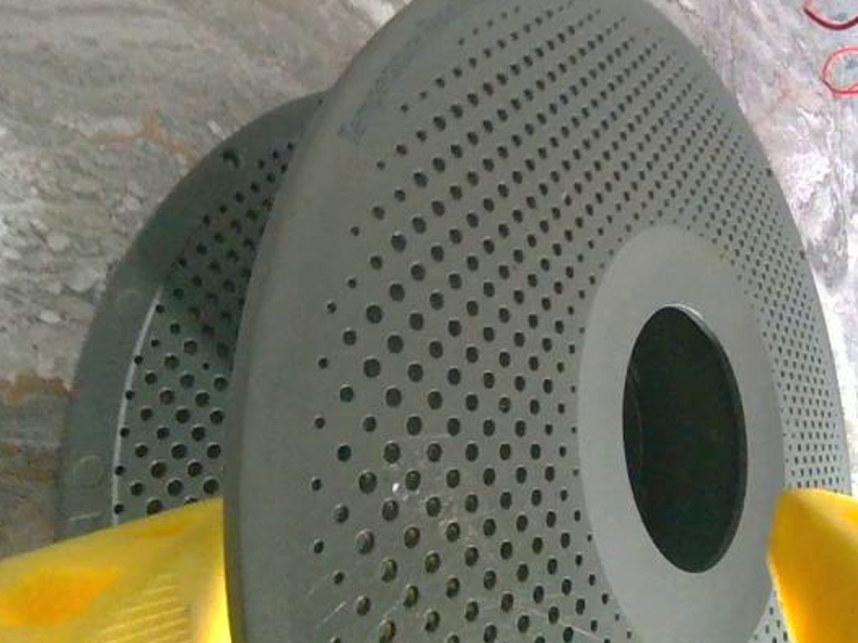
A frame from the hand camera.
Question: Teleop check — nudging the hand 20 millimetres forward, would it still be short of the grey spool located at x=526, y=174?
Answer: Yes.

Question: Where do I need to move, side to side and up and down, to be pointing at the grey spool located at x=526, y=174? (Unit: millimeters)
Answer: Right: 2 millimetres; up: 44 millimetres.

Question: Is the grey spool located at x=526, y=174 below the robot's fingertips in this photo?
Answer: No.

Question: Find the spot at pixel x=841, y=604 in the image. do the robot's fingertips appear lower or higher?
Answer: Higher.

